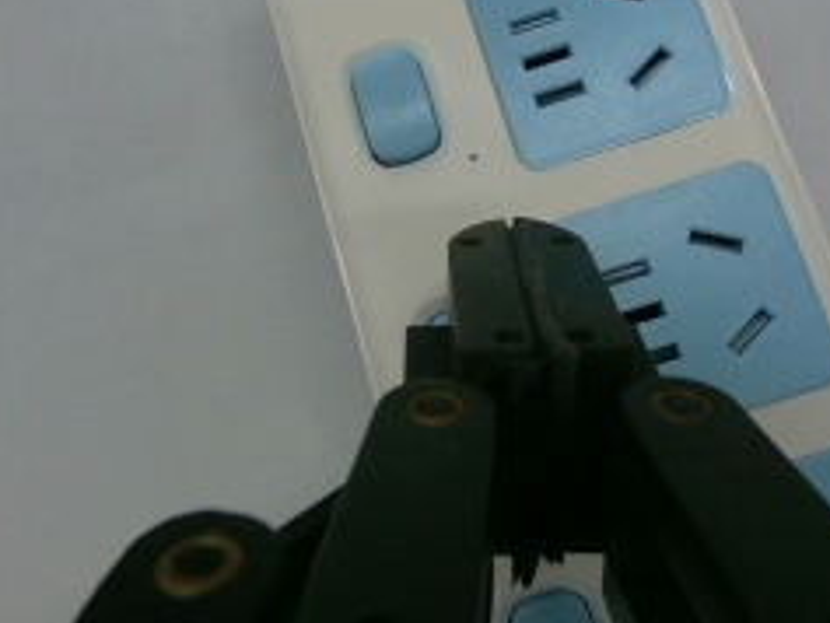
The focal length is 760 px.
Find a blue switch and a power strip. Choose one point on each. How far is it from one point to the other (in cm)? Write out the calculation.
Blue switch: at (390, 82), depth: about 12.0 cm
Power strip: at (523, 78), depth: about 11.8 cm
Offset in the image plane: about 2.1 cm
Depth offset = 12.0 - 11.8 = 0.2 cm
Distance = sqrt(offset in the image plane^2 + depth offset^2) = sqrt(2.1^2 + 0.2^2) = 2.1 cm
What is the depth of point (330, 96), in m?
0.12
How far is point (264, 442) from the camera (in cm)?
14.2
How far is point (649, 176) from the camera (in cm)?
11.3
